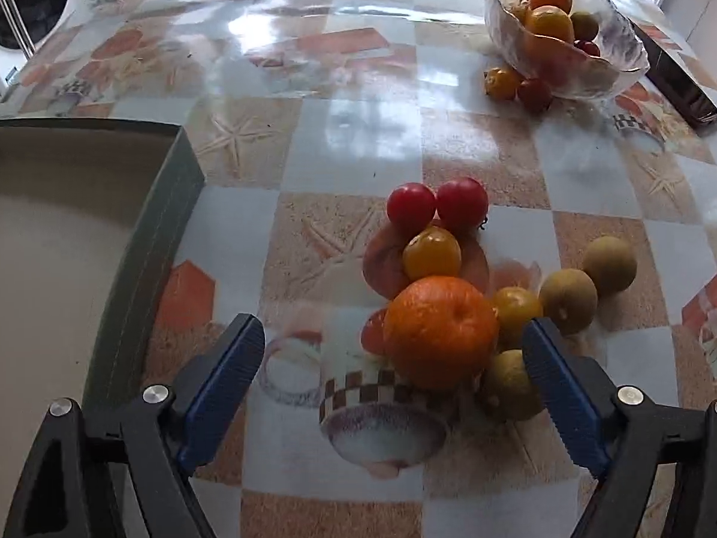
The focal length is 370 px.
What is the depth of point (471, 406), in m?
0.126
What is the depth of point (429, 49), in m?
0.233
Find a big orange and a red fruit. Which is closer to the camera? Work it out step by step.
Big orange: pixel (440, 333), depth ≈ 10.7 cm
Red fruit: pixel (411, 208), depth ≈ 14.8 cm
Comparison: 10.7 < 14.8
Closer: big orange
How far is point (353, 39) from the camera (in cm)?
23.2
